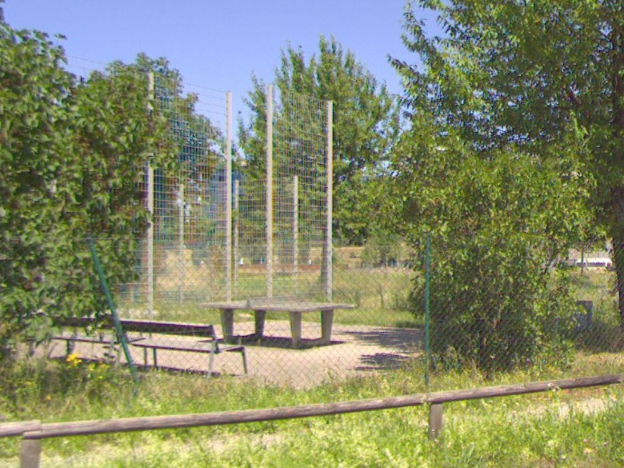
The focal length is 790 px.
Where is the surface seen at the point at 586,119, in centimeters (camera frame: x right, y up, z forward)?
(443, 181, 1226)

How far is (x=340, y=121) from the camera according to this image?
27181 millimetres

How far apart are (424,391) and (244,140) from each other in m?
20.3

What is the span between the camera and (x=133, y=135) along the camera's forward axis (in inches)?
364

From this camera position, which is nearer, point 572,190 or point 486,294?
point 486,294

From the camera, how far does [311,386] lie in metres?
9.12

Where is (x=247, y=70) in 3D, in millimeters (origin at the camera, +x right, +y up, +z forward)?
(-2080, 5512, 28977)

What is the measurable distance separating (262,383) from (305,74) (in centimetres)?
1955

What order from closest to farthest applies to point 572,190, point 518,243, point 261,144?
point 518,243
point 572,190
point 261,144

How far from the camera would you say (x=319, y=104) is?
27.8 m

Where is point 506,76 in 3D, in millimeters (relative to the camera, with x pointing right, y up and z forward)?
(3121, 2469, 12472)

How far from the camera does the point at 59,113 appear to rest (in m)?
9.63

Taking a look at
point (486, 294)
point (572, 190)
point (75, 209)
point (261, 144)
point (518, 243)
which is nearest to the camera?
point (75, 209)

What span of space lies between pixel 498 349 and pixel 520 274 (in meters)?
1.37

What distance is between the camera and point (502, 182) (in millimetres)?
9869

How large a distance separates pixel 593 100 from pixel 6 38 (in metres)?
9.48

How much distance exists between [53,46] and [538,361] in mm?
6631

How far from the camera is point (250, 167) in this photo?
28.3 metres

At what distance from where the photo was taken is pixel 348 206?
27266 millimetres

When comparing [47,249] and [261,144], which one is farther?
[261,144]

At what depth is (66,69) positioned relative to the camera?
9.31 meters

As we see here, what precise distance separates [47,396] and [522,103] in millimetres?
8358

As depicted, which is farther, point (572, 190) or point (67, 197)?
point (572, 190)
